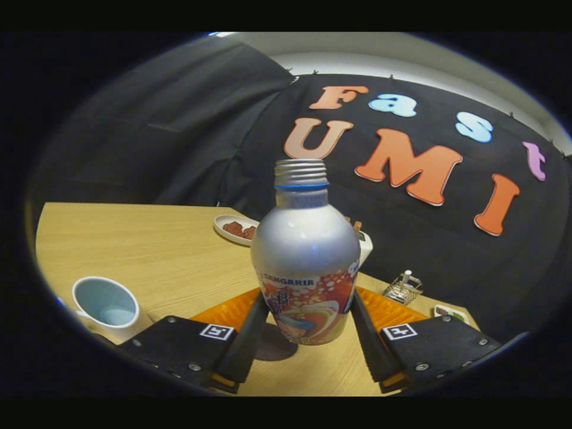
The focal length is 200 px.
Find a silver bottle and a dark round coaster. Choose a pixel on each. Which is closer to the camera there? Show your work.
Silver bottle: at (306, 246), depth ≈ 9.3 cm
Dark round coaster: at (277, 349), depth ≈ 22.4 cm
Depths: 9.3 < 22.4
Closer: silver bottle
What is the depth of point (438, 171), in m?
0.599
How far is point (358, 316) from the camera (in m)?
0.110
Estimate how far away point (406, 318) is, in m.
0.091
